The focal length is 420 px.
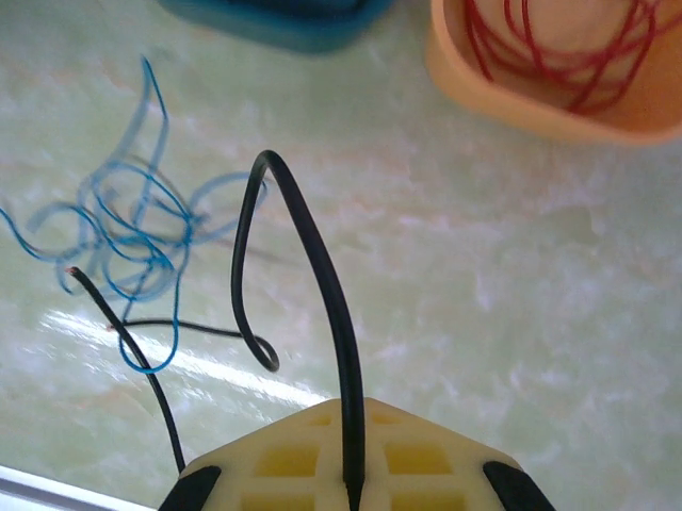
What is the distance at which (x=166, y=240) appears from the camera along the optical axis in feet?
0.88

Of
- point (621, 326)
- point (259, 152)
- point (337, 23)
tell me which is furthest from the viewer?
point (621, 326)

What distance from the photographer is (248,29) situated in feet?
0.71

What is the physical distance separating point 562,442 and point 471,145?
22.1 cm

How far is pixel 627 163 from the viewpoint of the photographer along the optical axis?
0.28 meters

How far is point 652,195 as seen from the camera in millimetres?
284

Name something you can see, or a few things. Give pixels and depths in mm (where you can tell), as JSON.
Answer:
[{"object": "orange bin", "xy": [469, 85], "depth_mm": 209}, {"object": "loose blue cable", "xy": [128, 234]}]

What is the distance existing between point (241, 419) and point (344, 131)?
0.21 metres

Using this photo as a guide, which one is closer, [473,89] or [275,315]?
[473,89]

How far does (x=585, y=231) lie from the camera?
11.15 inches

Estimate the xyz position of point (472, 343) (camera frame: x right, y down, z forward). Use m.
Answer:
(0.089, 0.060, 0.286)

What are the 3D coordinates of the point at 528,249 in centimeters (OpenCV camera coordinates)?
(12.6, -0.5, 28.2)

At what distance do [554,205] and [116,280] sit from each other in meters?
0.30

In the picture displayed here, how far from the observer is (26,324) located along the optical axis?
10.57 inches

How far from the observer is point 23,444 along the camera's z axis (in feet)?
0.91

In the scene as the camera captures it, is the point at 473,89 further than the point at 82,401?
No

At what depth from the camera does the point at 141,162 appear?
0.863 feet

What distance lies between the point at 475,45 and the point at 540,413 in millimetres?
255
